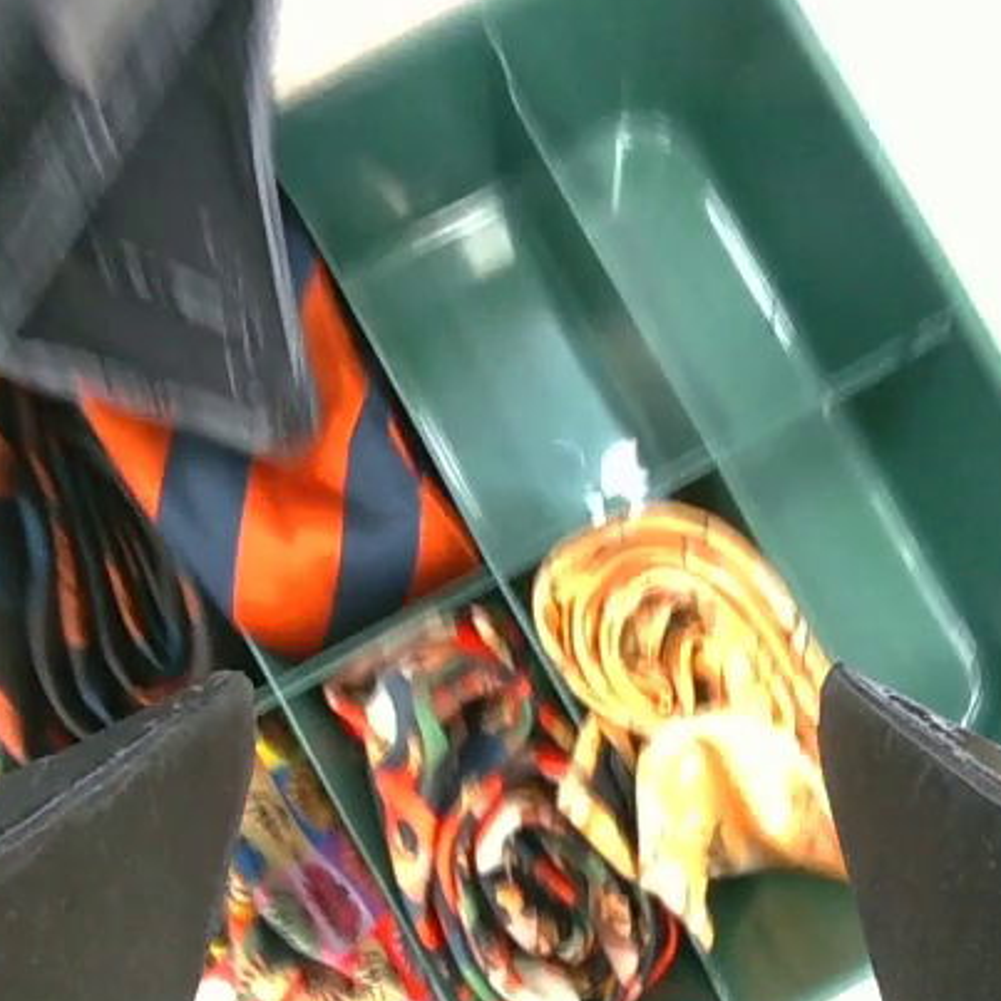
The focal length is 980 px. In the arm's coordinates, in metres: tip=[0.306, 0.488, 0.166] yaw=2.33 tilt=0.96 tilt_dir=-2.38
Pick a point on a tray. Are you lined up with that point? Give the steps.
Tray: at (607, 209)
Spot straight below the gripper: (538, 675)
Offset right in the image ~ 0.020 m
Offset up in the image ~ 0.142 m
Image right, in the arm's axes = (cos(yaw), sin(yaw)) = (cos(2.33), sin(2.33)) = (-0.688, 0.725)
Image up, in the arm's axes = (-sin(yaw), cos(yaw)) = (-0.725, -0.688)
Move = offset right * image right + offset up * image up = 0.020 * (-0.688, 0.725) + 0.142 * (-0.725, -0.688) = (-0.117, -0.083) m
Goal = tip + move = (0.306, 0.488) + (-0.117, -0.083) = (0.189, 0.405) m
Distance to move = sqrt((-0.117)**2 + (-0.083)**2) = 0.143 m
Lined up (within 0.02 m)? 0.143 >= 0.02, so no
